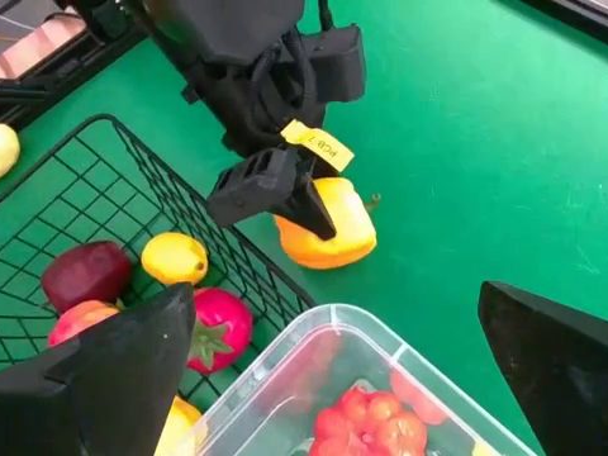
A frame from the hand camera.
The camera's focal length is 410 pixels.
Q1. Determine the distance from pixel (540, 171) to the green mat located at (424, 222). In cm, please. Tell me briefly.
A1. Somewhere around 11.5 cm.

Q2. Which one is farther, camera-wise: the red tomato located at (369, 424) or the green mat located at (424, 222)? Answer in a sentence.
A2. It's the green mat.

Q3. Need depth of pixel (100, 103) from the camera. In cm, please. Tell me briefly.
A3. Roughly 55.1 cm.

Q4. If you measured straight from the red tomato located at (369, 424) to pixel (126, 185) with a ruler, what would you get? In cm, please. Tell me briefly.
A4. About 37.2 cm.

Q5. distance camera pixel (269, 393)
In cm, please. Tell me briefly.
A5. Somewhere near 21.3 cm.

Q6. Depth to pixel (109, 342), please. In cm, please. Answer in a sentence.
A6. The depth is 7.1 cm.

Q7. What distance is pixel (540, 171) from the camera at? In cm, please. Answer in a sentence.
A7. That's 37.6 cm.

